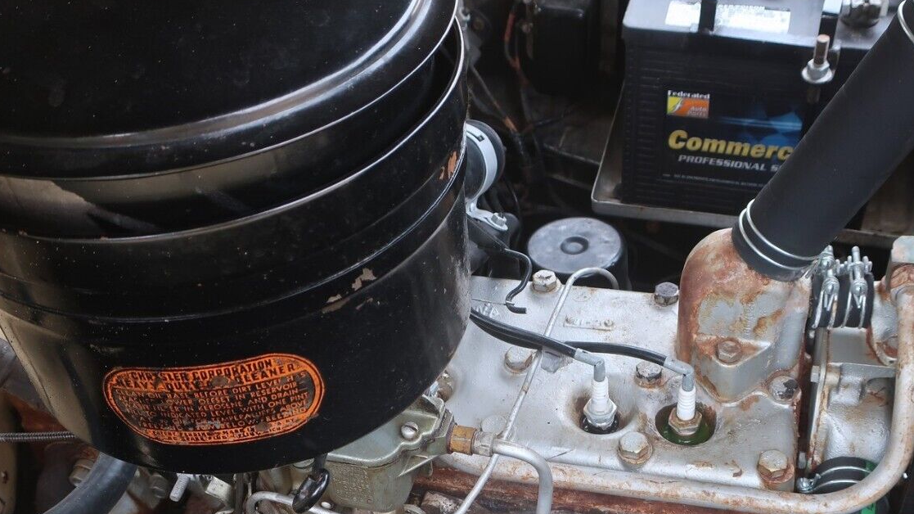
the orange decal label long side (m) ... 0.096
